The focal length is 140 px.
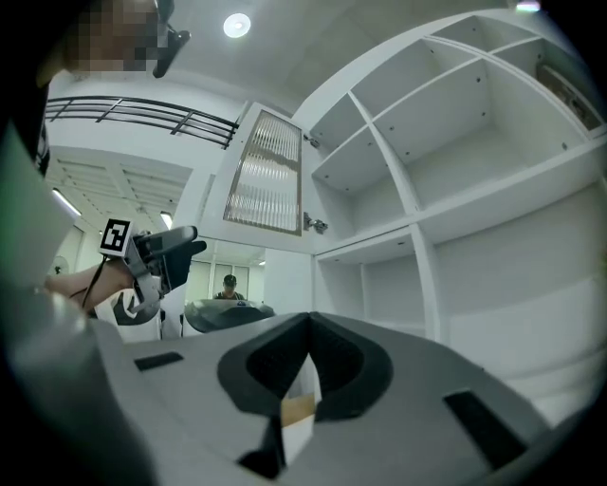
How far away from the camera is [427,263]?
0.20m

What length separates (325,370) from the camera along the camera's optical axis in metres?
0.08

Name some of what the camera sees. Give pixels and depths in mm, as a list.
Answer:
- door (267, 172): 414 mm

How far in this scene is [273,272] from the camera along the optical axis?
1268 millimetres

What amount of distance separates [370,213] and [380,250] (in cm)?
28.1

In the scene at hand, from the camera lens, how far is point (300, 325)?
0.09 m

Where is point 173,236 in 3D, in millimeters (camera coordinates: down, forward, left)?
(-8, 186, 219)

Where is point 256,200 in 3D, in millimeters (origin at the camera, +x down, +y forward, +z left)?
(-109, 365, 132)

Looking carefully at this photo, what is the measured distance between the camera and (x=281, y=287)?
109.9cm

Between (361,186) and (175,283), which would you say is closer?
(175,283)

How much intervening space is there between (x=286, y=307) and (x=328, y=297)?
0.69m

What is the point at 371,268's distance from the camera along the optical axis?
1.663 feet

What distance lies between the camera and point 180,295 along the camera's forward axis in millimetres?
1039

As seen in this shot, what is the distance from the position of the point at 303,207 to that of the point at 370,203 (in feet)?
0.99

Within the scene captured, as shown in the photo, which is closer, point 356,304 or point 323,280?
point 323,280

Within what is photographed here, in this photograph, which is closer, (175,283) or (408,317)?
(175,283)

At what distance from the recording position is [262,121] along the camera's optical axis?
46.9cm

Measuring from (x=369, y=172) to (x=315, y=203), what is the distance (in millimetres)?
260
